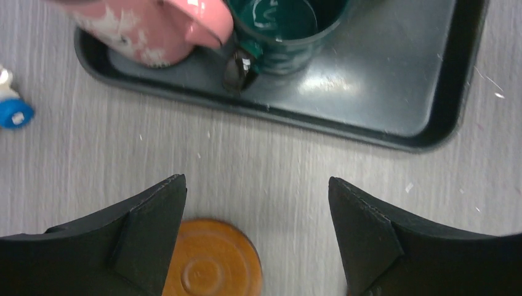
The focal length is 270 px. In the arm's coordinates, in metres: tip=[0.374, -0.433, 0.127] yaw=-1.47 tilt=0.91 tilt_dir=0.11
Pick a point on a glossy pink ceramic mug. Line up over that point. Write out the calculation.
Glossy pink ceramic mug: pixel (152, 30)
Spot straight below the gripper: (259, 172)
Gap right in the picture: about -0.069 m
Gap up in the picture: about 0.096 m
Picture right, in the arm's axes = (cos(yaw), sin(yaw)) = (cos(-1.47), sin(-1.47)) = (0.101, -0.995)
Picture up, in the arm's axes = (-sin(yaw), cos(yaw)) = (0.995, 0.101)
Move = gap right * picture right + gap up * picture up = -0.069 * (0.101, -0.995) + 0.096 * (0.995, 0.101) = (0.089, 0.078) m
New position = tip + move = (0.374, -0.433) + (0.089, 0.078) = (0.463, -0.355) m
Length of the move = sqrt(0.089^2 + 0.078^2) = 0.118 m
Already lined up (within 0.02 m)? 0.118 >= 0.02, so no
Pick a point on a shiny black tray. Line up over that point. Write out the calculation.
Shiny black tray: pixel (377, 94)
Spot straight below the gripper: (259, 172)
Gap right in the picture: about 0.112 m
Gap up in the picture: about 0.074 m
Picture right, in the arm's axes = (cos(yaw), sin(yaw)) = (cos(-1.47), sin(-1.47)) = (0.101, -0.995)
Picture up, in the arm's axes = (-sin(yaw), cos(yaw)) = (0.995, 0.101)
Move = gap right * picture right + gap up * picture up = 0.112 * (0.101, -0.995) + 0.074 * (0.995, 0.101) = (0.085, -0.104) m
New position = tip + move = (0.374, -0.433) + (0.085, -0.104) = (0.459, -0.537) m
Length of the move = sqrt(0.085^2 + (-0.104)^2) = 0.134 m
Already lined up (within 0.02 m)? 0.134 >= 0.02, so no
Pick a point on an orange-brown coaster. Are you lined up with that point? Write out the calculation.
Orange-brown coaster: pixel (214, 269)
Spot straight below the gripper: (259, 172)
Gap right in the picture: about -0.042 m
Gap up in the picture: about -0.089 m
Picture right, in the arm's axes = (cos(yaw), sin(yaw)) = (cos(-1.47), sin(-1.47)) = (0.101, -0.995)
Picture up, in the arm's axes = (-sin(yaw), cos(yaw)) = (0.995, 0.101)
Move = gap right * picture right + gap up * picture up = -0.042 * (0.101, -0.995) + (-0.089) * (0.995, 0.101) = (-0.093, 0.033) m
New position = tip + move = (0.374, -0.433) + (-0.093, 0.033) = (0.281, -0.400) m
Length of the move = sqrt((-0.093)^2 + 0.033^2) = 0.099 m
Lined up (within 0.02 m)? 0.099 >= 0.02, so no
